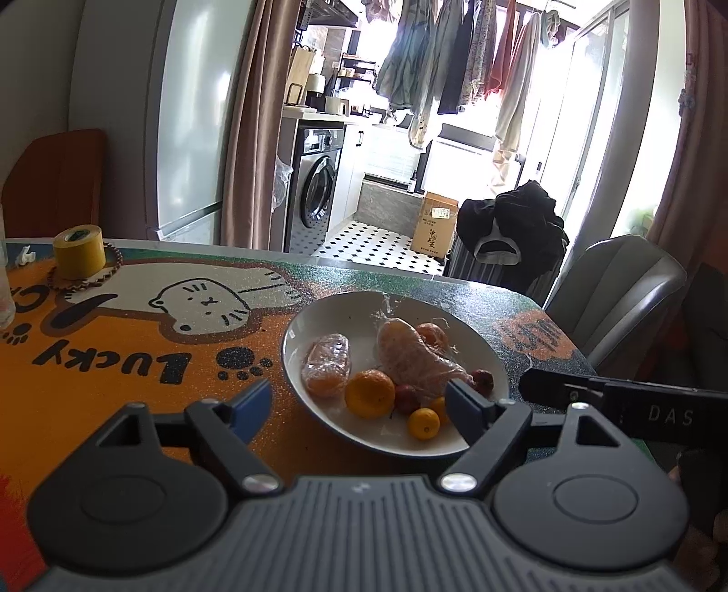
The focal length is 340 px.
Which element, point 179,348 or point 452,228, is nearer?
point 179,348

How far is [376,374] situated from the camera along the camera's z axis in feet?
0.843

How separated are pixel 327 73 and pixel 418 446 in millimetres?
2889

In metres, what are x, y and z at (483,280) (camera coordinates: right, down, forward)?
(0.508, -0.092, 1.300)

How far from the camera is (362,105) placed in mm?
2340

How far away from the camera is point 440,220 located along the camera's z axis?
7.834ft

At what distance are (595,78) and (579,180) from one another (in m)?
0.577

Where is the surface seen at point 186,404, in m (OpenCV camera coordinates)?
(-0.140, 0.082, 0.242)

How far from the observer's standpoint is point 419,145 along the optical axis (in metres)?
1.910

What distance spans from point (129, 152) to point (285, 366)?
0.892 metres

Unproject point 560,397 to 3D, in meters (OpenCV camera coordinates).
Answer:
(0.105, 0.049, 0.149)

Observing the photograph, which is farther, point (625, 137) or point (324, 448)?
point (625, 137)

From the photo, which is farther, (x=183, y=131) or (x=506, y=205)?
(x=506, y=205)

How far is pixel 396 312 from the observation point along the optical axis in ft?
1.202

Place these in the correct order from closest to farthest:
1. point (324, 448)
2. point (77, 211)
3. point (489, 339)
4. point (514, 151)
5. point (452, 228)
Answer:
point (324, 448)
point (489, 339)
point (77, 211)
point (514, 151)
point (452, 228)

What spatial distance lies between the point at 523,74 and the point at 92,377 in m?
2.205

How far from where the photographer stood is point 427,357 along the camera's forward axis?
294 mm

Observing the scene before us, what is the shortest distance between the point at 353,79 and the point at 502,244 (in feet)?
6.716

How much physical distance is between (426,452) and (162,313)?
299mm

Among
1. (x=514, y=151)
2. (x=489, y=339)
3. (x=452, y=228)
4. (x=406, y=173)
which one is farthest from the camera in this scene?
(x=406, y=173)

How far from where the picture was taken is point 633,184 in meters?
0.886

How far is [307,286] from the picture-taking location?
1.413 ft

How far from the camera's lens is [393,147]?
8.513ft
